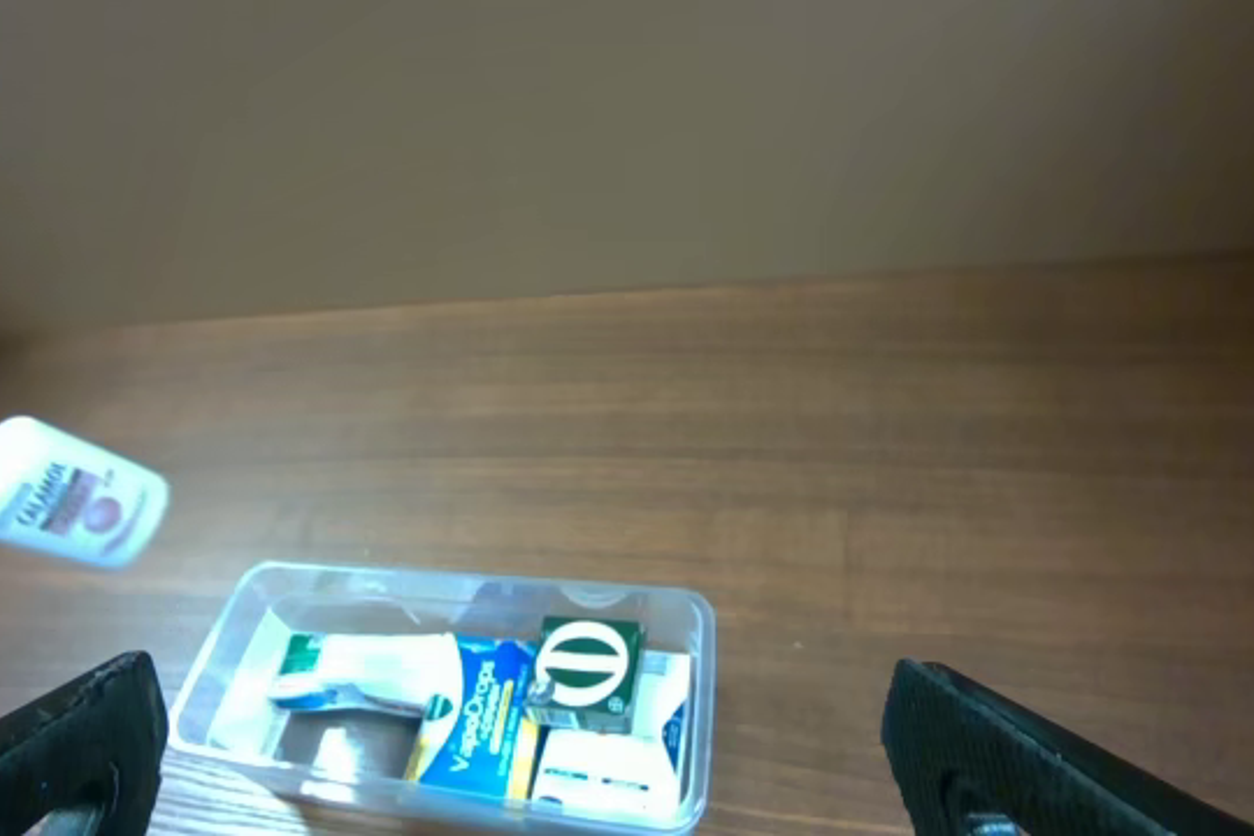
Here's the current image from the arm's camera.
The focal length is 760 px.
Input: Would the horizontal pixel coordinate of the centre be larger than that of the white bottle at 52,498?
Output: yes
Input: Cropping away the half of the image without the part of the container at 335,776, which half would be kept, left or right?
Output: left
